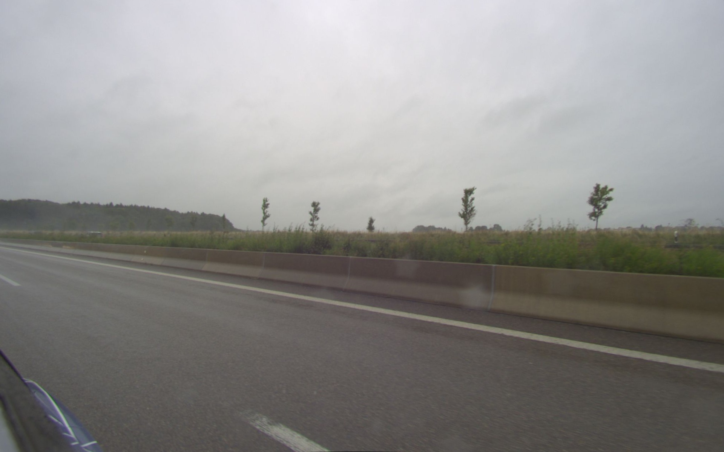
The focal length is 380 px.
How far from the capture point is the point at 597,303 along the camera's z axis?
5675 millimetres

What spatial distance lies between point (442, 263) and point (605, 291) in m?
2.76

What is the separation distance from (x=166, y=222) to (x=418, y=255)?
74.1 metres

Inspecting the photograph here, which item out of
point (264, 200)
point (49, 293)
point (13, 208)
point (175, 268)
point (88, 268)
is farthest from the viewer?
point (264, 200)

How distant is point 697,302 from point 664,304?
1.10ft

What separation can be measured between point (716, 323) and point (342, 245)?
779cm

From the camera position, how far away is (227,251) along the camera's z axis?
1352cm

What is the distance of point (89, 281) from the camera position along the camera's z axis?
458 inches

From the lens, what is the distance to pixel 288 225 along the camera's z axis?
12.2 m

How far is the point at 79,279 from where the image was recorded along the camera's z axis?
40.2 ft

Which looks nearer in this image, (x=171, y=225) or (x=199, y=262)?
(x=199, y=262)

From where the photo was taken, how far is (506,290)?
6.59 m

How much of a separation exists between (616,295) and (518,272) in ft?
4.81

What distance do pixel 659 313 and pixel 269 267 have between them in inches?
351

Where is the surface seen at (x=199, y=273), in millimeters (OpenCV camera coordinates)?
(-5566, 1688, 13331)

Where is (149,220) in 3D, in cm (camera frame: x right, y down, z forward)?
(-4348, -77, 7913)

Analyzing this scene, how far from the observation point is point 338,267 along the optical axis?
931cm

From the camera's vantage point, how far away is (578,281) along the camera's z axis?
5.85 meters

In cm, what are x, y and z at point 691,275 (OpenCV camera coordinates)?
(479, 71, 538)

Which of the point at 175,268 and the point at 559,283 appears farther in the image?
the point at 175,268

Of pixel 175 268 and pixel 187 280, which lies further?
pixel 175 268

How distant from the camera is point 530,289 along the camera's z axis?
20.7 feet

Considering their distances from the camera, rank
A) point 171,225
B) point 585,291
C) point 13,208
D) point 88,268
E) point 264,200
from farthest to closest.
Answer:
point 171,225 > point 264,200 > point 88,268 > point 585,291 > point 13,208
